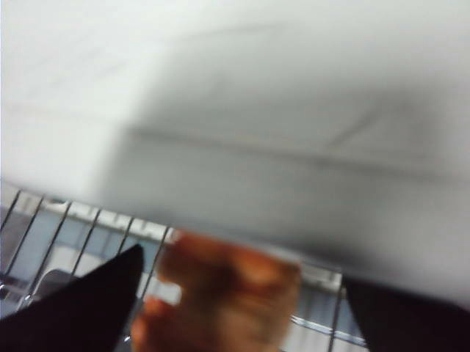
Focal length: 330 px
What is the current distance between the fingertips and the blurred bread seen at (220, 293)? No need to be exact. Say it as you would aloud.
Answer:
twenty-three millimetres
